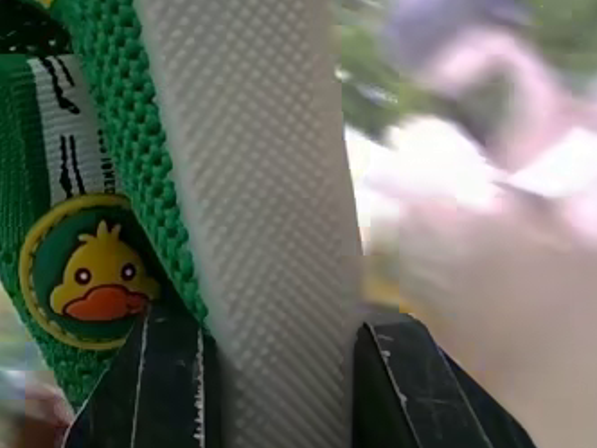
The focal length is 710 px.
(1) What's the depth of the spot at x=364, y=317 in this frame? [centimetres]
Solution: 8.1
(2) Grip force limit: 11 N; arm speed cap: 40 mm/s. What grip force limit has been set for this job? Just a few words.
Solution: 11 N
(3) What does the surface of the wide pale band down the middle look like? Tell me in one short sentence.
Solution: It is covered in a fine, regular pattern of small raised bumps.
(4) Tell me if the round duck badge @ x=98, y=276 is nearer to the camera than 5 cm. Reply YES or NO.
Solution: NO.
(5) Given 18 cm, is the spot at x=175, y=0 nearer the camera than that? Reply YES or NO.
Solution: YES.
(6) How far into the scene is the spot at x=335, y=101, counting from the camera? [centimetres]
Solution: 8.0
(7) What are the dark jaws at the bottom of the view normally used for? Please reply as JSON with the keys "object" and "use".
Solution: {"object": "gripper jaws", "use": "grasping and holding objects"}
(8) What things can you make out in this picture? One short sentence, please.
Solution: A green woven strap with a round badge and a white strip, a pale textured band, dark gripper fingers and a blurry pastel background.
